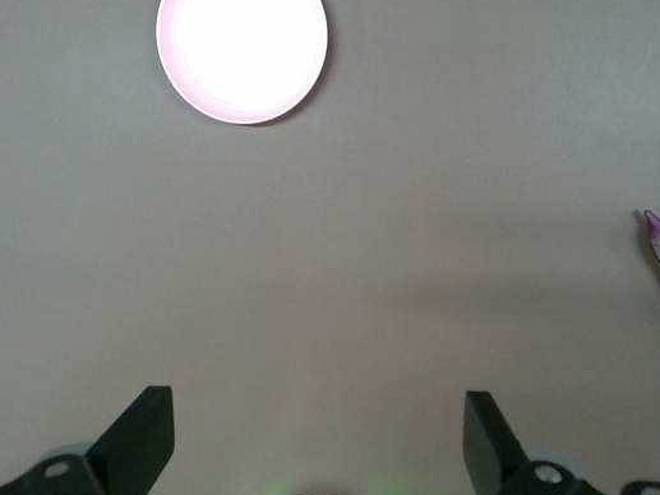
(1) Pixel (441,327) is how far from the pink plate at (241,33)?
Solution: Roughly 17.3 inches.
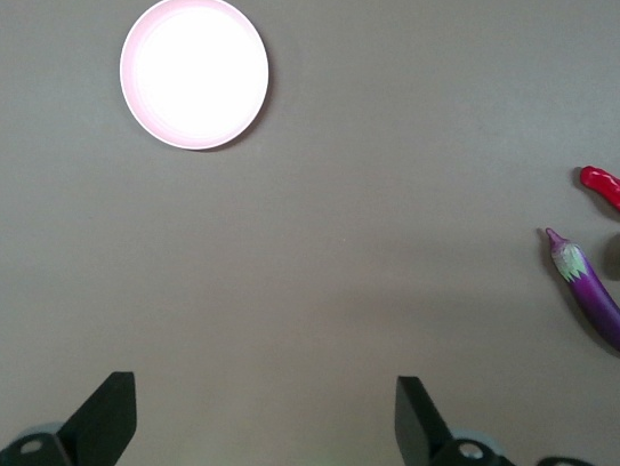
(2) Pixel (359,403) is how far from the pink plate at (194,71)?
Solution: Roughly 21.1 inches.
